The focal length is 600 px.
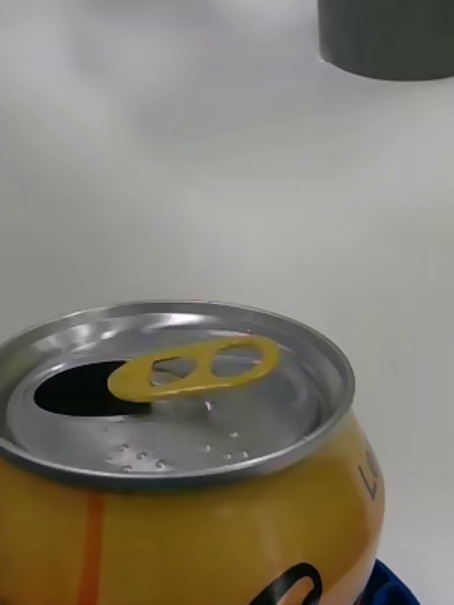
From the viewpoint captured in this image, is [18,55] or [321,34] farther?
[18,55]

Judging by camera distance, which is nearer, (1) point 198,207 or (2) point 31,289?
(2) point 31,289

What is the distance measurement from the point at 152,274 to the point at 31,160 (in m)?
0.187

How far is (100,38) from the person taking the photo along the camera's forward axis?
25.73 inches

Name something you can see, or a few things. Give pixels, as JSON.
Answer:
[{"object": "can", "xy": [164, 552]}]

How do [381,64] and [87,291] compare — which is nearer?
[87,291]

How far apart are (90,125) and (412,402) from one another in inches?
14.57

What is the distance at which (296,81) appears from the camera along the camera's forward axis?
55.6 centimetres

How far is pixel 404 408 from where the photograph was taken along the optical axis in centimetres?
31.3

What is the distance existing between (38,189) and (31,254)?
0.078m

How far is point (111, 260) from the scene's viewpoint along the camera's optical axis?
0.405 m

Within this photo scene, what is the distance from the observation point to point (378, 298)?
1.207ft

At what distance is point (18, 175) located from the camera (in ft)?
1.592

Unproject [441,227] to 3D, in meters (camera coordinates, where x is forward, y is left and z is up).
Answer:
(0.407, -0.138, 0.048)

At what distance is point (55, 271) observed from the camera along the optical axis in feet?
1.317

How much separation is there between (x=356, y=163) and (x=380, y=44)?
125 mm

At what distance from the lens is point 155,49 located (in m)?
0.626

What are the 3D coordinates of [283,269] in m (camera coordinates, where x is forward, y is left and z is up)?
(0.390, -0.035, 0.020)
